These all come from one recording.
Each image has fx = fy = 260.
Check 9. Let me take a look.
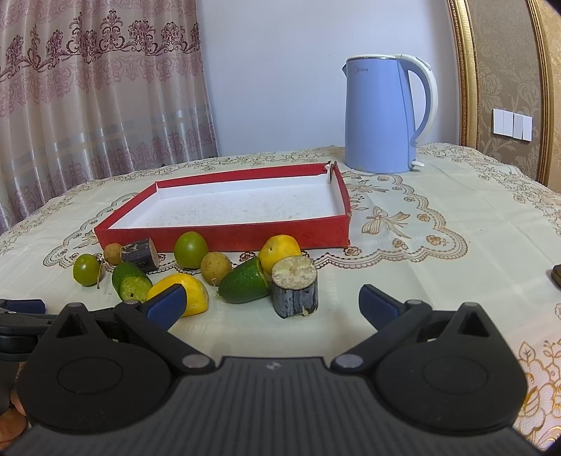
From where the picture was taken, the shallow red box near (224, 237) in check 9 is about 25.9 cm away.
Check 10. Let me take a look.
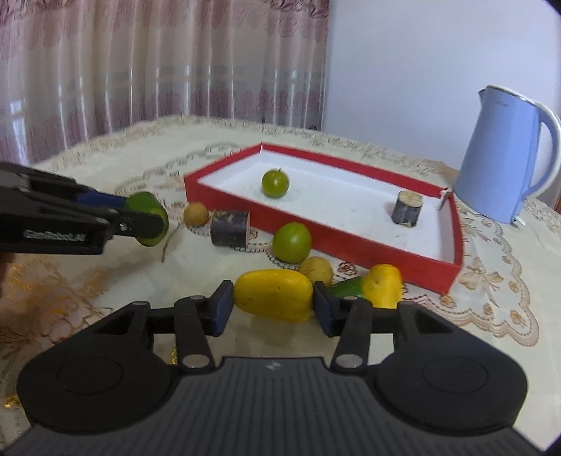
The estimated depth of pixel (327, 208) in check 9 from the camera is 33.3 cm.
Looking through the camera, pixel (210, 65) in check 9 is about 120.6 cm away.
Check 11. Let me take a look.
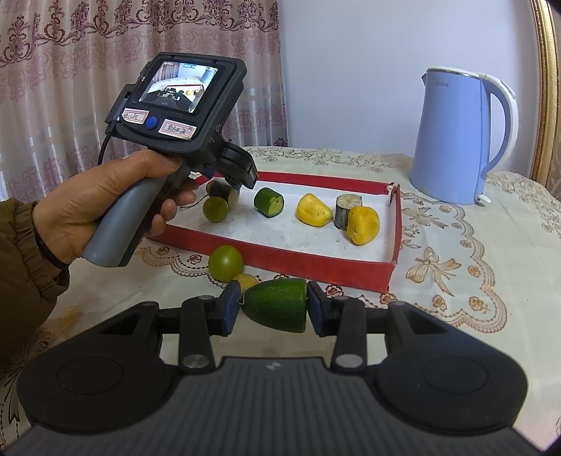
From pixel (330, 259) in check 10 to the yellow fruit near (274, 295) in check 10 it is 13.0 cm.
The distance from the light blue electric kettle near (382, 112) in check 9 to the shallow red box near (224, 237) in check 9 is 36.4 cm.
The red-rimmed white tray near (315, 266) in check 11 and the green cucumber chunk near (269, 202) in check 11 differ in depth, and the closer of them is the red-rimmed white tray.
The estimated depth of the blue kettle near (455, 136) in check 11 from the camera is 33.2 cm.
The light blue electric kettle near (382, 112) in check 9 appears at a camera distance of 41.7 cm.
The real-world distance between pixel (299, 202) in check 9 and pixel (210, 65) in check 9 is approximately 124.3 cm.
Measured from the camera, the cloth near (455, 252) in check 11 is 25.9 cm away.
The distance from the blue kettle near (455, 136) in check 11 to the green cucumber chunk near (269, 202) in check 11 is 32.2 cm.
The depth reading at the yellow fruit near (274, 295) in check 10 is 12.5 cm.
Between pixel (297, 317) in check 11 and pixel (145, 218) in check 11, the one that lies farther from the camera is pixel (145, 218) in check 11.
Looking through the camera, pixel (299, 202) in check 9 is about 35.9 cm away.
